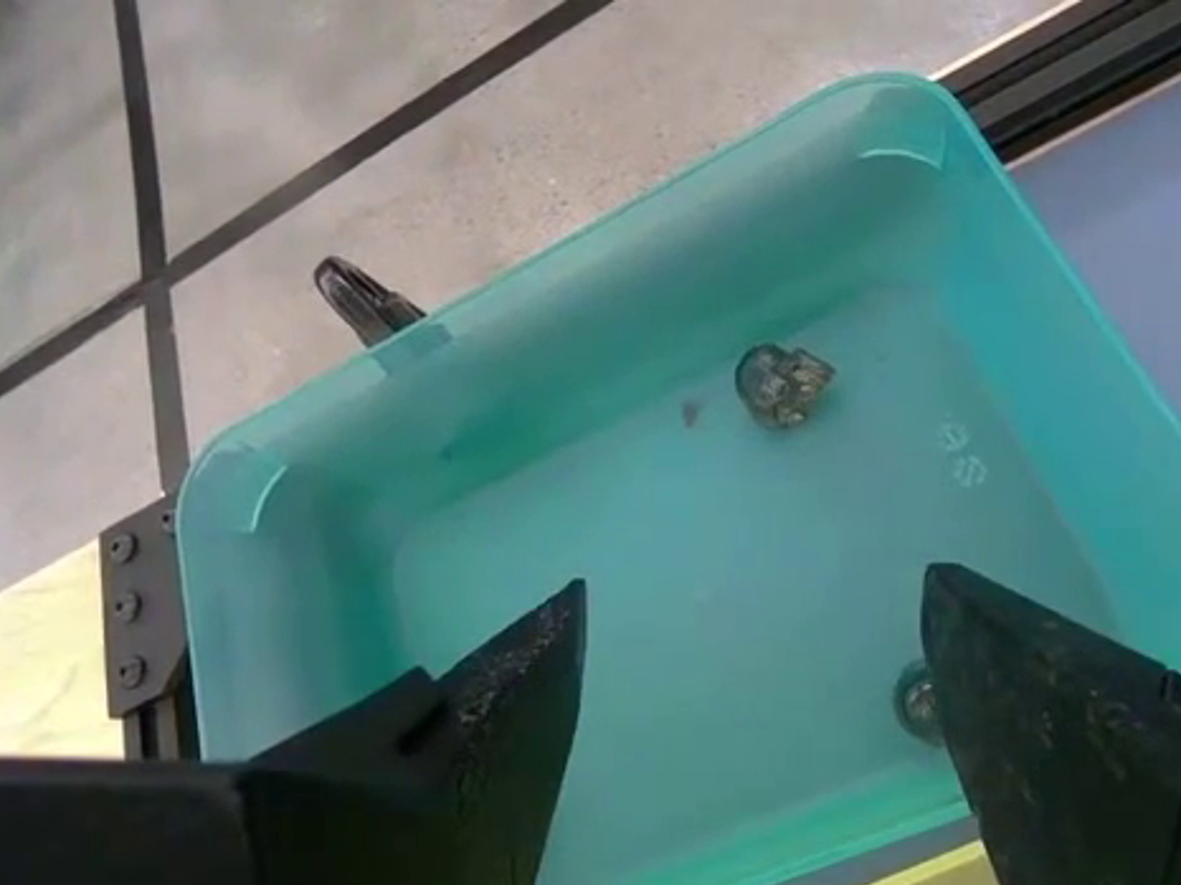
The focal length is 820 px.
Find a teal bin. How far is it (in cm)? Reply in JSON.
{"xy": [1111, 457], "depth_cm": 14.9}
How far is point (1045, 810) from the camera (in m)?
0.078
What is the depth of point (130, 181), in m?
1.665
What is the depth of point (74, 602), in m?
0.275
